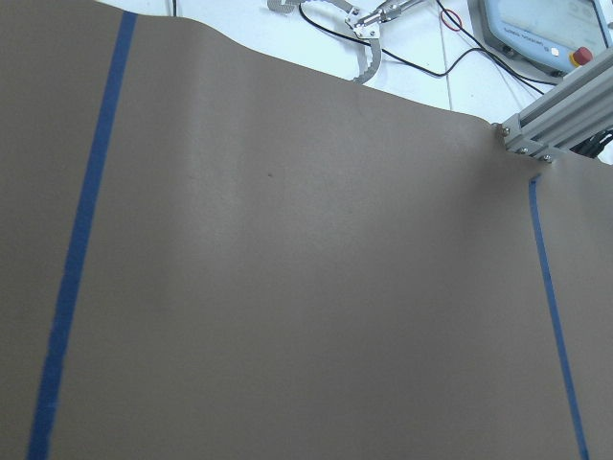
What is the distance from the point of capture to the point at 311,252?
0.334 meters

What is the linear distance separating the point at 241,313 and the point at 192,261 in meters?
0.048

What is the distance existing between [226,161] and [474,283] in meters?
0.232

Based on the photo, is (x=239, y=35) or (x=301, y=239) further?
(x=239, y=35)

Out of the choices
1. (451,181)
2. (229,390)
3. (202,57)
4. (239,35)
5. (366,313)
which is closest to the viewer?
(229,390)

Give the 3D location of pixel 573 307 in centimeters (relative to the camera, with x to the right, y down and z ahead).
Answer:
(25.1, 7.0, 42.0)

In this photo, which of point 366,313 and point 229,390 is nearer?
point 229,390

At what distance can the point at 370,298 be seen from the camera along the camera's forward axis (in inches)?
13.36

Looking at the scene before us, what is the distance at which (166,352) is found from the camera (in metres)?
0.271

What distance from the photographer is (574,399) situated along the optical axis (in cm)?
37.8

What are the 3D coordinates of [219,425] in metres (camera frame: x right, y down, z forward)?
(-0.052, 0.115, 0.267)

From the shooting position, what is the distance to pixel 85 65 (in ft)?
1.044

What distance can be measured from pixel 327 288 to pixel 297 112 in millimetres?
153

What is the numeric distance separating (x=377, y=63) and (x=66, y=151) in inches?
16.21

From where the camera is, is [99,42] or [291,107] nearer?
[99,42]

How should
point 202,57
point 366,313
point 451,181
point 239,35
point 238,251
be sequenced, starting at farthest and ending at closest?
point 239,35
point 451,181
point 202,57
point 366,313
point 238,251

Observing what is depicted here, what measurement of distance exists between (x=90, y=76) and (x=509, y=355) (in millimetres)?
390

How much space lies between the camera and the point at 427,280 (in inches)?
14.40

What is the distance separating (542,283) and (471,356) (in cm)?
11.9

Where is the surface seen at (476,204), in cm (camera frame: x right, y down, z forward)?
(15.9, -2.6, 41.9)

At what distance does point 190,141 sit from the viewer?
32.8 centimetres

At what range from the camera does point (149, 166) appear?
31.0cm

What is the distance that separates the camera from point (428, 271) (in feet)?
1.212
